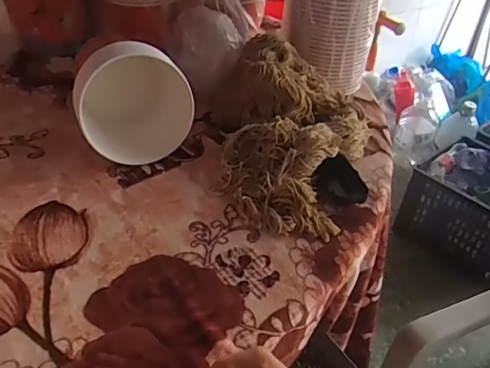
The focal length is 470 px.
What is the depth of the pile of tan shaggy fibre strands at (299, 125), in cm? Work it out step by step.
Edges: (276, 34), (276, 234)
True size ≈ 31.3 cm
Size in pixels = 234 − 34 = 200 px
Distance from the camera = focal length × true size / size in pixels = 470 × 31.3 / 200 = 73.6 cm
